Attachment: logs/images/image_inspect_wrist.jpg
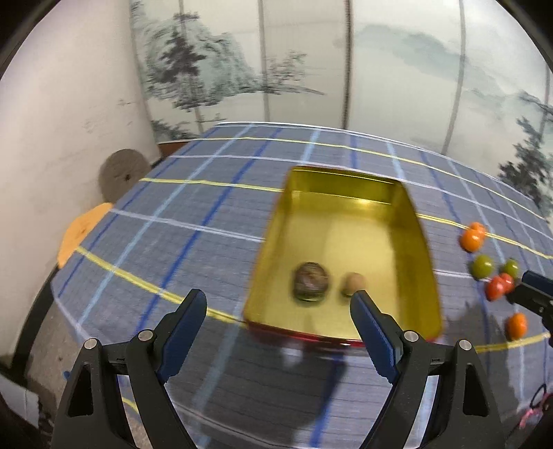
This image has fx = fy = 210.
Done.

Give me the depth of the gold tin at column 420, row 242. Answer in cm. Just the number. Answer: 21
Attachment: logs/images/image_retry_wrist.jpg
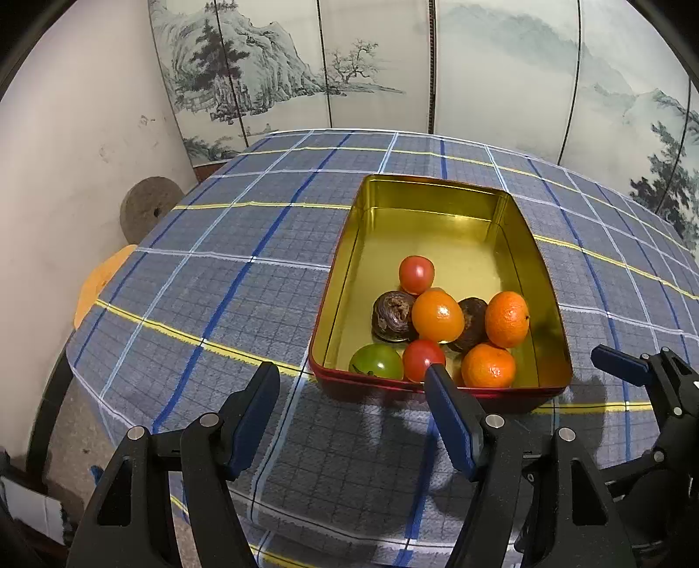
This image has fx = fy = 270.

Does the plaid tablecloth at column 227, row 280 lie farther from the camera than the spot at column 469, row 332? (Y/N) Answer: Y.
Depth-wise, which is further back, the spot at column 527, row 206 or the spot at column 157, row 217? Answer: spot at column 157, row 217
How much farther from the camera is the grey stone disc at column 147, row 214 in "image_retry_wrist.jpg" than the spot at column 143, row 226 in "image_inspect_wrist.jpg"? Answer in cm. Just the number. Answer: 84
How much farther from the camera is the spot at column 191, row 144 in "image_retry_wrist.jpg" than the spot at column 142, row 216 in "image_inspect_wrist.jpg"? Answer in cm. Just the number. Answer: 93
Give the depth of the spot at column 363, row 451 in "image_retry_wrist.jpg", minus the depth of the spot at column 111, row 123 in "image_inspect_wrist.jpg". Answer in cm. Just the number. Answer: -86
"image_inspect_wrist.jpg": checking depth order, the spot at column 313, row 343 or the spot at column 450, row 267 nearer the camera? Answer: spot at column 313, row 343
